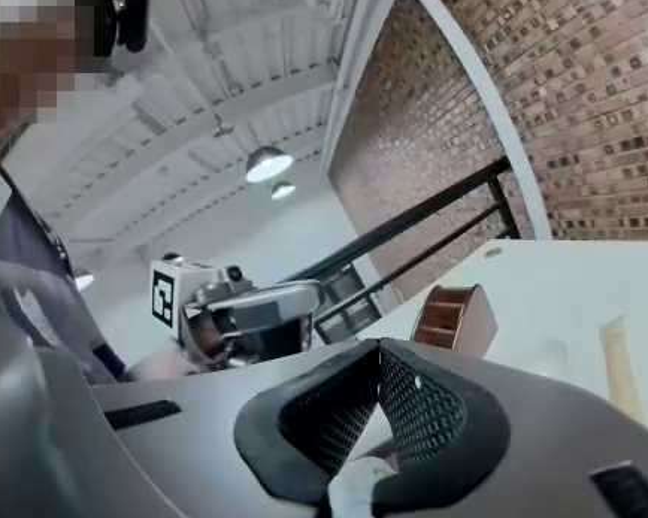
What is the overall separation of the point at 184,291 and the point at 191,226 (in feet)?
17.984

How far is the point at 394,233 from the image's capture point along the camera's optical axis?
978mm

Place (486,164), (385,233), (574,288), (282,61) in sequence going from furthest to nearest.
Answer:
(282,61) → (486,164) → (385,233) → (574,288)

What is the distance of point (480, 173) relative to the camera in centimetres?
96.6

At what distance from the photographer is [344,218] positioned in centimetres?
524.9

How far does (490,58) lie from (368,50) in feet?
4.260

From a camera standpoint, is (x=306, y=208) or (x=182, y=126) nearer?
(x=182, y=126)

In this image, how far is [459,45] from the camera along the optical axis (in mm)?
697

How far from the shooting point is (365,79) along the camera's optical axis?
6.240 feet

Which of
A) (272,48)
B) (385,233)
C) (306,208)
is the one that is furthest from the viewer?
(306,208)

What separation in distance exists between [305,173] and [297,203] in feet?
2.327

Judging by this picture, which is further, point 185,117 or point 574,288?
point 185,117

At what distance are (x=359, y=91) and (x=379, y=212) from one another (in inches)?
75.80

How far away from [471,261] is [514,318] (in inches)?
13.64

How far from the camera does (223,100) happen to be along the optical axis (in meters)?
2.244

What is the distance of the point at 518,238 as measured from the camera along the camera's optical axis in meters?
1.026

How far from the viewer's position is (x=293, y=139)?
4003mm

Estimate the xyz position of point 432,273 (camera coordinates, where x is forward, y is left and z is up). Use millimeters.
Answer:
(2863, -1473, -234)

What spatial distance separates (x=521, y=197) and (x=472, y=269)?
3.021ft

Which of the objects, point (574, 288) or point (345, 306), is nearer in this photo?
point (574, 288)

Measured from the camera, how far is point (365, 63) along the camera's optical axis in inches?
66.51

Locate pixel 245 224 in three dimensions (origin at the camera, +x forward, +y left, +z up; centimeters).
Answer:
(500.7, 175.6, 73.2)

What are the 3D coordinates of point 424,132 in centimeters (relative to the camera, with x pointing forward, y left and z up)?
(154.9, -80.4, 105.5)
